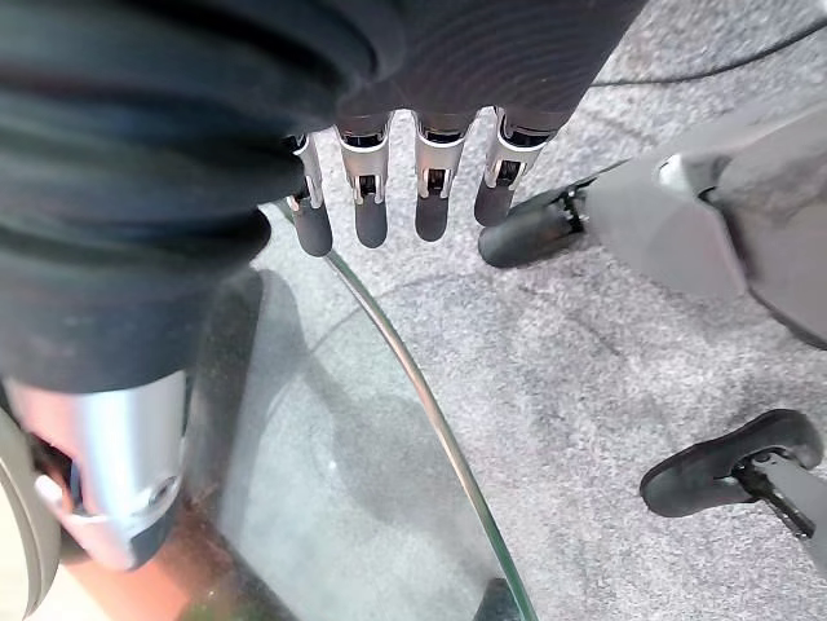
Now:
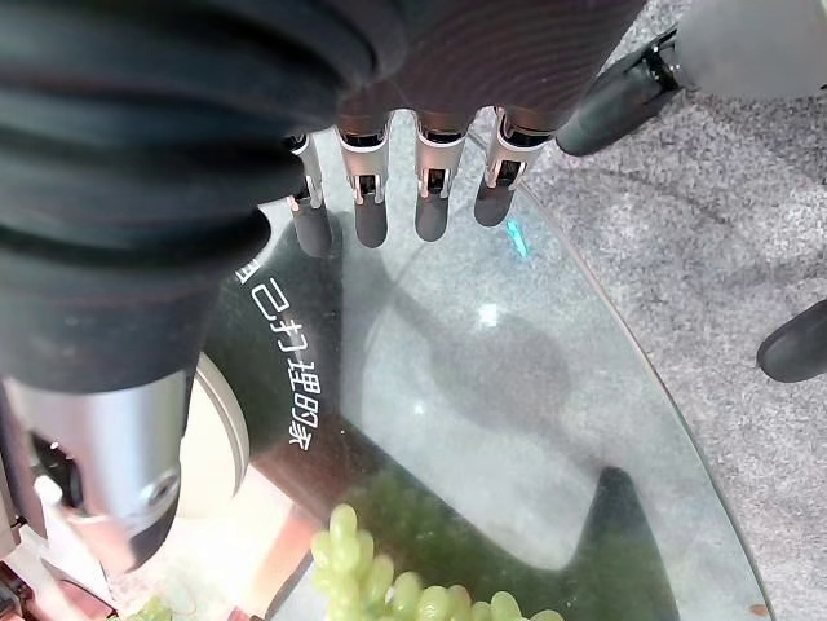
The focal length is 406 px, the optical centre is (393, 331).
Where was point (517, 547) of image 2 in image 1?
out of view
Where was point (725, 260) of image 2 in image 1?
[617, 389]
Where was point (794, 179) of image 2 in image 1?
[681, 328]
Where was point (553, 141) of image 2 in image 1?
[477, 250]
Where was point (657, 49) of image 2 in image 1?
[572, 194]
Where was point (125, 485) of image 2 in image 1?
on the gripper
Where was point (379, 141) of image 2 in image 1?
on the gripper
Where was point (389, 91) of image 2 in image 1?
on the gripper
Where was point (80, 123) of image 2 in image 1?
on the gripper
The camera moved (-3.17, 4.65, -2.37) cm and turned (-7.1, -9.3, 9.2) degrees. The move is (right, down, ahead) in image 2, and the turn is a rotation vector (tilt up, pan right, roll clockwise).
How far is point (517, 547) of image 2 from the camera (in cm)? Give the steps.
Match in image 1: out of view, so can't triangulate
Estimated depth ≈ 28.1 cm
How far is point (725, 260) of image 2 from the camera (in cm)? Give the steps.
Match in image 1: (617, 389)
Lens distortion: small
Without the rotation = (617, 389) rotated by (7.1, 9.3, -9.2) degrees = (714, 296)
Parallax in y = 296 - 260 = 36 px
Pixels from centre = 296 - 331 = -35 px
Depth = (focal length * move down - pixels from centre * move ahead) / parallax = (406 * 4.65 - (-35) * (-2.37)) / 36 = (1887.9 - 82.95) / 36 = 1804.95 / 36 = 50.1 cm
